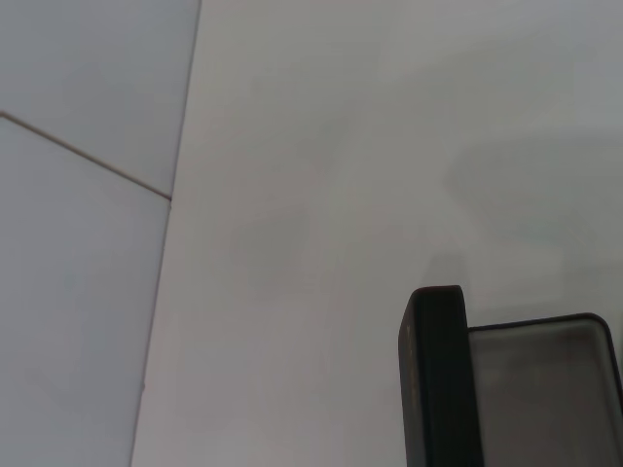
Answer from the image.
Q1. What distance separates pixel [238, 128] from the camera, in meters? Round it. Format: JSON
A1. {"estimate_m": 0.43}

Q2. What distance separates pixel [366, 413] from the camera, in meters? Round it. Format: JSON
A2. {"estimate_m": 0.29}

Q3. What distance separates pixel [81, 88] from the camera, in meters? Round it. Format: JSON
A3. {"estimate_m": 0.39}

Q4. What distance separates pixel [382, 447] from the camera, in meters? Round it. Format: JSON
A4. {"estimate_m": 0.28}

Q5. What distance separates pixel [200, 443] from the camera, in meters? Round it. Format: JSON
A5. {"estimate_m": 0.35}

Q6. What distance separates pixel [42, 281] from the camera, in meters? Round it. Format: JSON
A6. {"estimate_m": 0.35}

